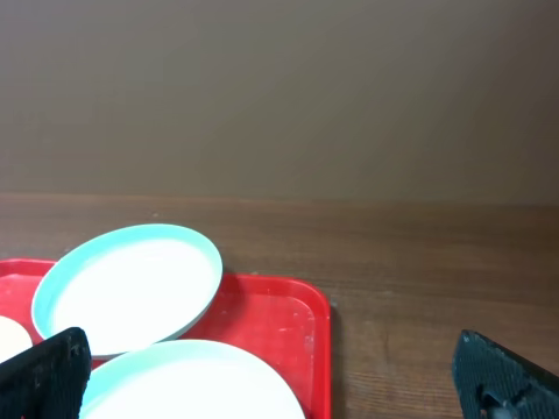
In this image, the depth of point (261, 78) is roughly 550mm.
The depth of point (330, 34) is 517mm.
The distance from the camera to point (362, 192) is 614mm.
The straight-line distance between point (362, 192) and point (473, 199) is 174mm.
The distance from the camera to point (473, 199) is 603mm.
Between point (446, 303) and point (148, 367), the one closer to the camera is point (148, 367).
The distance between the lens and point (447, 70) is 525mm.
